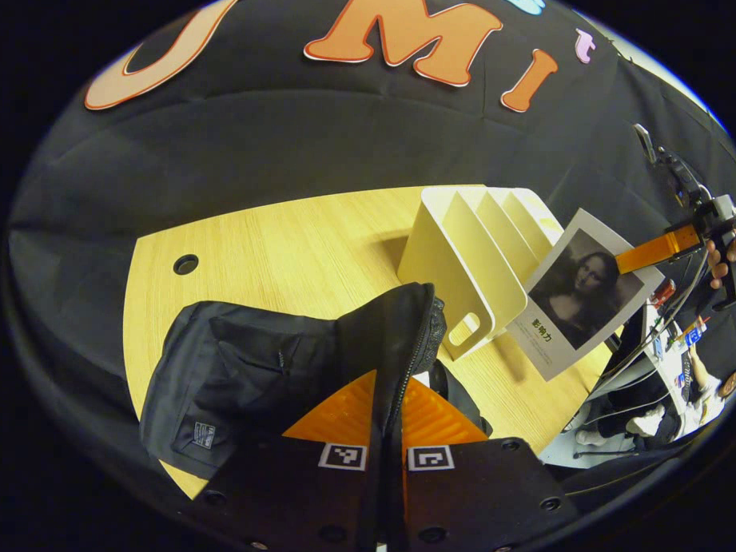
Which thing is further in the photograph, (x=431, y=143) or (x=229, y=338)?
(x=431, y=143)

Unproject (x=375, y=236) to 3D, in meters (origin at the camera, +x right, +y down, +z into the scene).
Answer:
(0.017, -0.099, 0.562)

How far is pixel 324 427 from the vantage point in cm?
8.1

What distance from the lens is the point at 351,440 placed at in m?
0.074

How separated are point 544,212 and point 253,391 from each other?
2.162ft

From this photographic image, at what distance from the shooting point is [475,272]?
0.405 metres

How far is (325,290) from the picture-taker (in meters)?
0.446

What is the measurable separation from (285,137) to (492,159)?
2.233 ft

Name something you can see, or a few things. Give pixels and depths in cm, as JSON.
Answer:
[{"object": "schoolbag", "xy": [258, 368], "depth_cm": 28.9}]

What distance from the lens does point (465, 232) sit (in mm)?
403

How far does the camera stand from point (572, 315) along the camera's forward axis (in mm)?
263

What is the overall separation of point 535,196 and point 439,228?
0.354 metres

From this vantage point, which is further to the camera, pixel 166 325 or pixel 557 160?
pixel 557 160

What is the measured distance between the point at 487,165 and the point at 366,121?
1.696ft

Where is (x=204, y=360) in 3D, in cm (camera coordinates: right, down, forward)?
(-21.4, 12.2, 26.5)

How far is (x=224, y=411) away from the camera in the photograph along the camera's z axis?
0.767 ft

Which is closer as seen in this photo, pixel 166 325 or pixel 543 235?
pixel 166 325

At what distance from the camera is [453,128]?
1.815 feet
